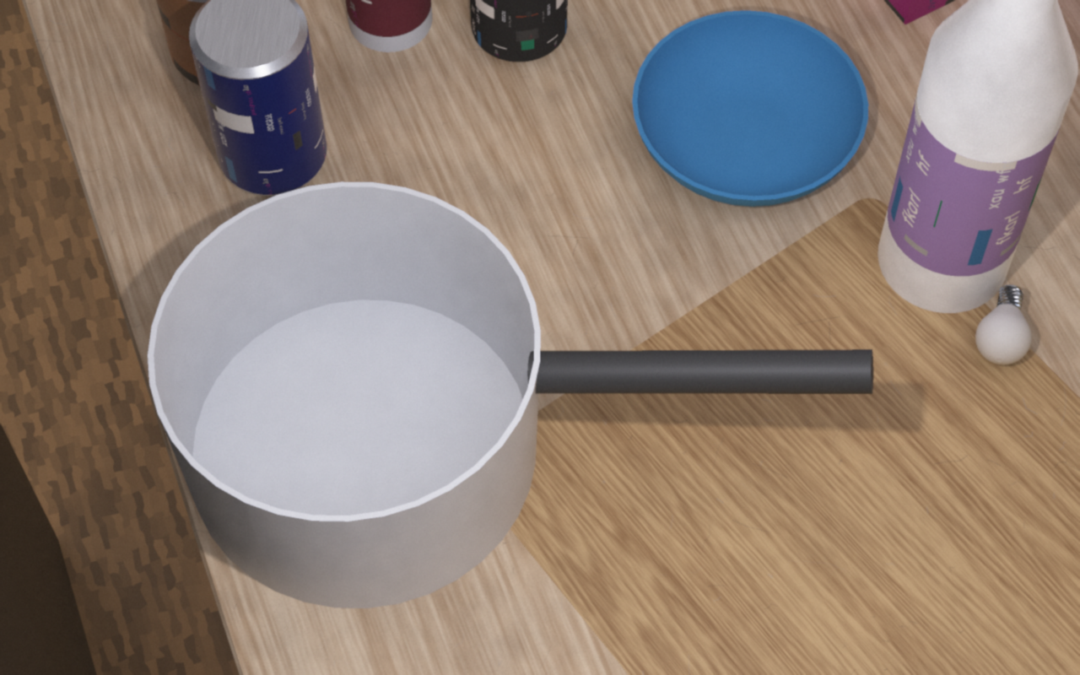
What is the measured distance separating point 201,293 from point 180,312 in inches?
0.82

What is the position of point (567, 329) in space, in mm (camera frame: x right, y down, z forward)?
(16, -5, 1179)

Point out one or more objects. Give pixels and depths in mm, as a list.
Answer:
- bulb [1005, 329]: 1142 mm
- pot [386, 389]: 1155 mm

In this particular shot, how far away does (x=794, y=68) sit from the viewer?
1255mm

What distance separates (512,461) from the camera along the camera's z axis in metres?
1.047

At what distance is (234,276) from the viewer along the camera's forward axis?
1114 millimetres

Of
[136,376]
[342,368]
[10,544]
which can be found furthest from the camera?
[136,376]

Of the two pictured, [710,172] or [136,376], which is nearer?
[710,172]

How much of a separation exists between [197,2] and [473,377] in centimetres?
27.3

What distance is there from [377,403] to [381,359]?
1.12 inches

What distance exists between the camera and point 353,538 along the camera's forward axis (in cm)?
101.0

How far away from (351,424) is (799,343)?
260mm

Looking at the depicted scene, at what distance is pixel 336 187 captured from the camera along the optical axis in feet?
3.578

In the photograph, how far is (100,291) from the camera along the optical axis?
2194mm

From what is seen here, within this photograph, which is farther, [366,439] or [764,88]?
[764,88]

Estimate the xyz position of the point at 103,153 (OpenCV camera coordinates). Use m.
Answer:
(-0.266, -0.112, 1.244)

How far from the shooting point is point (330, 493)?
112.2 cm

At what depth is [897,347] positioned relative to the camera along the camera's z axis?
117.2cm
